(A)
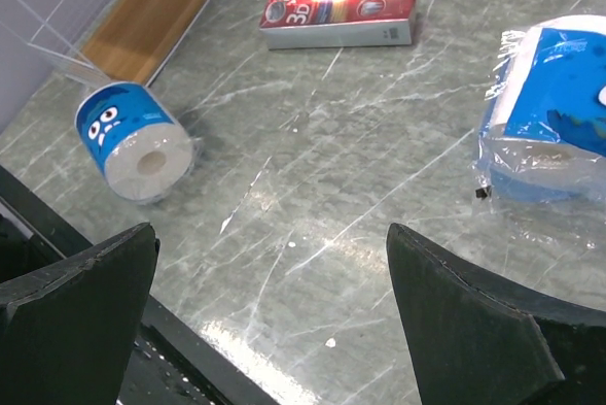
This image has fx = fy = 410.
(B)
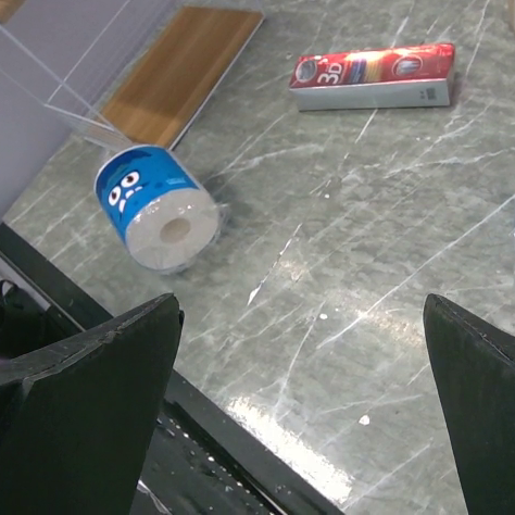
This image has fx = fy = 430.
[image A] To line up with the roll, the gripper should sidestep left.
